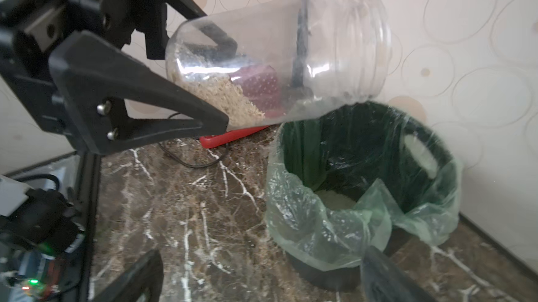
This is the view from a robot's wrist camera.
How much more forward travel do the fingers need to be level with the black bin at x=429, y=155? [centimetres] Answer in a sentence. The along-axis distance from the fingertips to the black bin at x=429, y=155 works out to 15.9 cm.
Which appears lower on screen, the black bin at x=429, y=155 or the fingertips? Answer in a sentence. In the camera image, the fingertips appear lower than the black bin at x=429, y=155.
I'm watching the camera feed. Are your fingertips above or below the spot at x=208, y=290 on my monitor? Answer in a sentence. The fingertips appear above the spot at x=208, y=290 in the photo.
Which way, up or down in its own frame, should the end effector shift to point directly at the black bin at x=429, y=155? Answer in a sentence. For pointing at the black bin at x=429, y=155, the required vertical shift in the gripper's own frame is down.
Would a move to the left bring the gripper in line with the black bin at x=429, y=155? No
